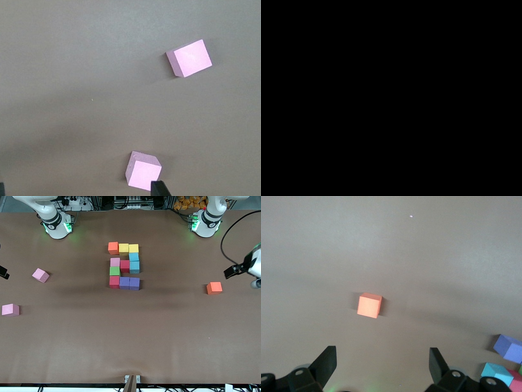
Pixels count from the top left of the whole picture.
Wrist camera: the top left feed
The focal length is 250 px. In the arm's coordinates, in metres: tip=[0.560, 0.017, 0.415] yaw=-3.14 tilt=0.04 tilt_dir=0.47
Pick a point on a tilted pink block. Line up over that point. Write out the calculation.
Tilted pink block: at (143, 171)
Where the gripper would land: (95, 95)
Offset right in the picture ≈ 0.105 m
Offset up in the picture ≈ -0.159 m
Picture right, in the arm's axes = (cos(yaw), sin(yaw)) = (cos(-3.14), sin(-3.14)) = (-1.000, -0.002)
Picture up, in the arm's axes = (-sin(yaw), cos(yaw)) = (0.002, -1.000)
Move = offset right · picture right + offset up · picture up = 0.105 · (-1.000, -0.002) + (-0.159) · (0.002, -1.000) = (-0.105, 0.159) m
New position = tip + move = (0.560, 0.017) + (-0.105, 0.159) = (0.455, 0.176) m
Length of the move = √((-0.105)² + 0.159²) = 0.191 m
Already lined up (within 0.02 m)? 0.191 ≥ 0.02, so no
